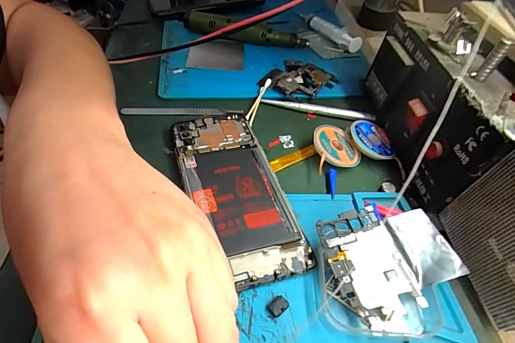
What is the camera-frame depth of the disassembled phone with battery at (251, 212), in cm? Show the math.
Opposite edges: (197, 118), (280, 279)
True size across the view ≈ 14.1 cm
Apparent size = √((280 - 197)² + (279 - 118)²) = 181 px
Focal length ≈ 300 px
Distance from the camera = focal length · true size / apparent size = 300 · 14.1 / 181 = 23.4 cm
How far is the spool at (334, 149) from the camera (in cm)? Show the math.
Opposite edges: (329, 124), (337, 167)
True size across the view ≈ 3.8 cm
Apparent size = √((337 - 329)² + (167 - 124)²) = 44 px
Distance from the camera = focal length · true size / apparent size = 300 · 3.8 / 44 = 25.9 cm
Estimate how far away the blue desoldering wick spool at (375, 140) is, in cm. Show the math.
Opposite edges: (360, 120), (380, 160)
True size across the view ≈ 4.0 cm
Apparent size = √((380 - 360)² + (160 - 120)²) = 45 px
Distance from the camera = focal length · true size / apparent size = 300 · 4.0 / 45 = 26.7 cm
